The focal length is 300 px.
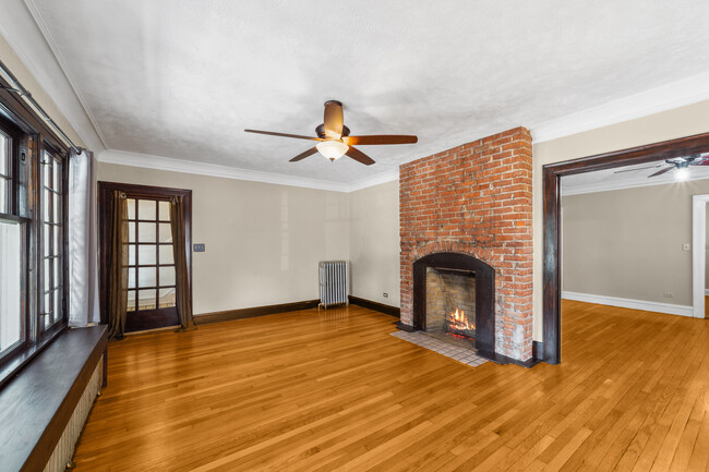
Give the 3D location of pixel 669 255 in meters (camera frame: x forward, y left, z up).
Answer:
(5.45, -5.66, -0.35)

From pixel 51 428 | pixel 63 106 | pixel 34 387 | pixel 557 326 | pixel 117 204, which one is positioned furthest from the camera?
pixel 117 204

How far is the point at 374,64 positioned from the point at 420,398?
8.66ft

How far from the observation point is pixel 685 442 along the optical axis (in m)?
1.99

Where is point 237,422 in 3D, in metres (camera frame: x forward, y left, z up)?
(2.24, 0.87, -1.38)

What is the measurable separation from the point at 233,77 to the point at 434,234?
9.81 ft

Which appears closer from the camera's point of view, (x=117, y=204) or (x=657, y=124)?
(x=657, y=124)

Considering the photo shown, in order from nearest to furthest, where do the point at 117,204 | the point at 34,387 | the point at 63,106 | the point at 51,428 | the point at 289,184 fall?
the point at 51,428 → the point at 34,387 → the point at 63,106 → the point at 117,204 → the point at 289,184

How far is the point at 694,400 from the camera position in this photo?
2.47 m

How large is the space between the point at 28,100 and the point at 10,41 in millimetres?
378

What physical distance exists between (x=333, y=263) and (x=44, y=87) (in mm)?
4436

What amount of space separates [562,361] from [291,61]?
390cm

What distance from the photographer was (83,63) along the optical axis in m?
2.13

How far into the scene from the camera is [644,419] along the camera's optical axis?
224 centimetres

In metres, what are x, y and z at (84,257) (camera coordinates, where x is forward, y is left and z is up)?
(2.92, 2.60, -0.21)

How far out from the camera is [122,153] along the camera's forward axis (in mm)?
4266

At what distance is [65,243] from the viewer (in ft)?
9.61

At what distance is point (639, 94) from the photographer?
2580mm

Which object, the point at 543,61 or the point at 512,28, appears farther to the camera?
the point at 543,61

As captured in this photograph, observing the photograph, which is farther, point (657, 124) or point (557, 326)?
point (557, 326)

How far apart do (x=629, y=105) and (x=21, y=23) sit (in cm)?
436

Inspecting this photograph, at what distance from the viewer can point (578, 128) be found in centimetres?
302

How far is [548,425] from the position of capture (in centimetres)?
217
